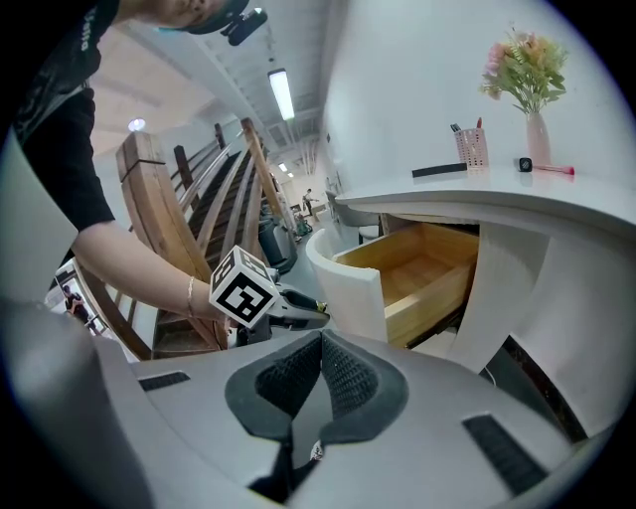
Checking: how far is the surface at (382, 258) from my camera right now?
About 0.37m
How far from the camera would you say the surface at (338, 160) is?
About 2.65m
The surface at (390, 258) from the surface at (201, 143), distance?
About 4.86m
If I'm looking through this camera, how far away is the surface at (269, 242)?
About 1.87m
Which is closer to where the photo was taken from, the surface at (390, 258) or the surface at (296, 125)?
The surface at (390, 258)
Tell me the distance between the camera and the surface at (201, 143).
About 2.72m
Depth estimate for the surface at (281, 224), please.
About 2.11m
